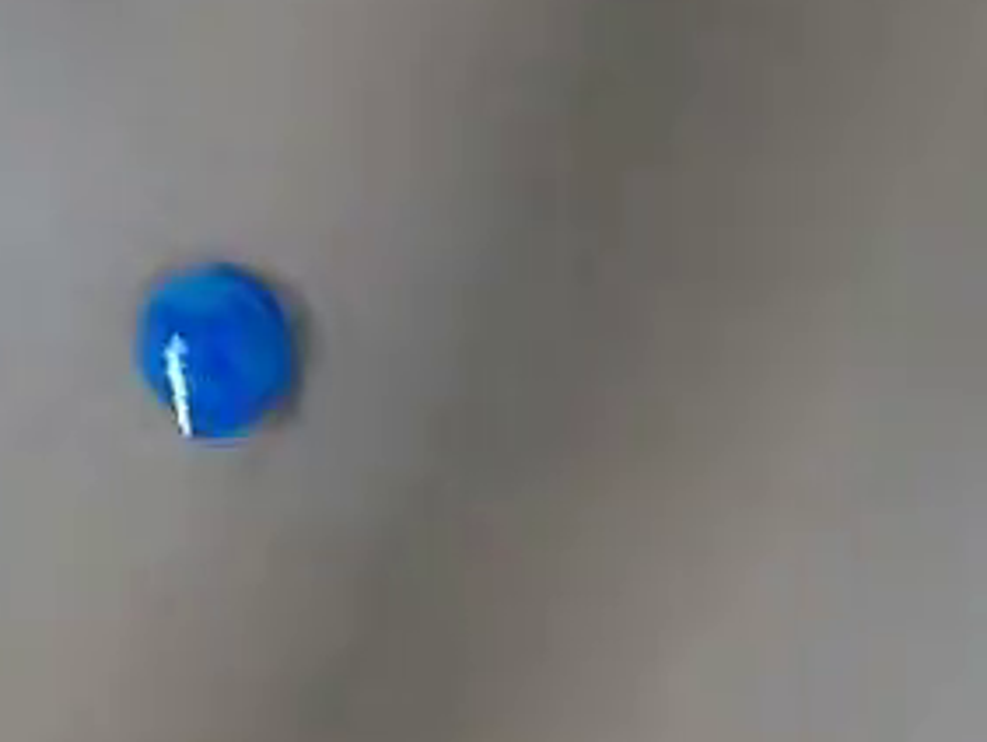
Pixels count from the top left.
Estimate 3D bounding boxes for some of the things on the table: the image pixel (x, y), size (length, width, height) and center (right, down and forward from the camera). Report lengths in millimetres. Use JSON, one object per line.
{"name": "blue ball", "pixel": [218, 344], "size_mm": [66, 55, 35], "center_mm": [-107, -9, 524]}

